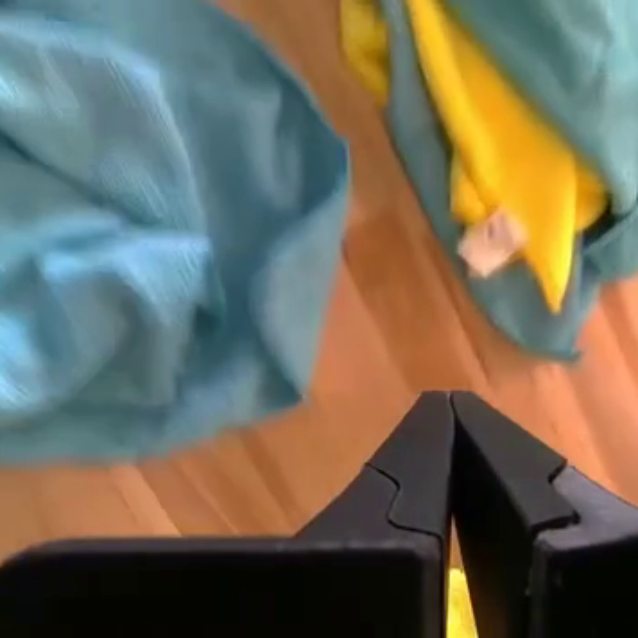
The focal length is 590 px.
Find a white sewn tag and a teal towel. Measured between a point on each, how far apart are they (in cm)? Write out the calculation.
White sewn tag: at (490, 244), depth ≈ 28.7 cm
Teal towel: at (606, 56), depth ≈ 27.2 cm
Offset across the image ≈ 10.1 cm
Depth offset = 28.7 - 27.2 = 1.5 cm
Straight-line distance = sqrt(offset across the image^2 + depth offset^2) = sqrt(10.1^2 + 1.5^2) = 10.2 cm
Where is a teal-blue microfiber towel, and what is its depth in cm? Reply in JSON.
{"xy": [85, 160], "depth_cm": 23.0}
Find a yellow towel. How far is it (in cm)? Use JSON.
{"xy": [518, 172], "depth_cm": 28.7}
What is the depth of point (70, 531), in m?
0.254
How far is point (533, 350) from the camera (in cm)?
32.8
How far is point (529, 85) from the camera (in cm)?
27.0
